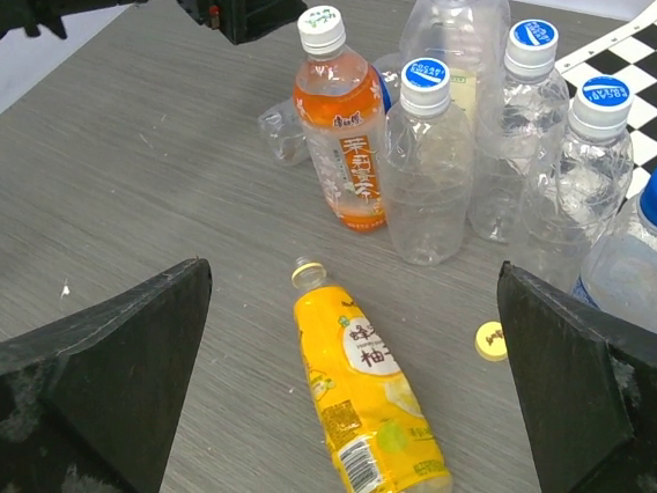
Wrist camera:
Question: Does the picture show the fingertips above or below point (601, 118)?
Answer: The fingertips appear below point (601, 118) in the picture.

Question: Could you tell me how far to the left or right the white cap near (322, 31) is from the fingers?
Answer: Maybe 2.2 centimeters to the left.

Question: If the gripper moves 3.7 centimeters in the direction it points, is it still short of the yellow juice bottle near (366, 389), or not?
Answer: Yep.

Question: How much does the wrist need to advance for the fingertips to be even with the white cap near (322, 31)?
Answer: Around 21.5 centimeters forward.

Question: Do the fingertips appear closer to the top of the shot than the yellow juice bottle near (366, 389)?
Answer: Yep.

